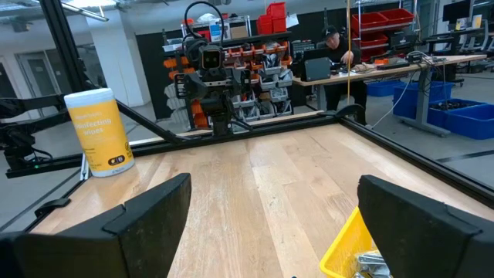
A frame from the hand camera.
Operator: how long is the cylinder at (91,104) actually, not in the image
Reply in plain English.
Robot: I'd put the cylinder at (91,104) at 20.9cm.
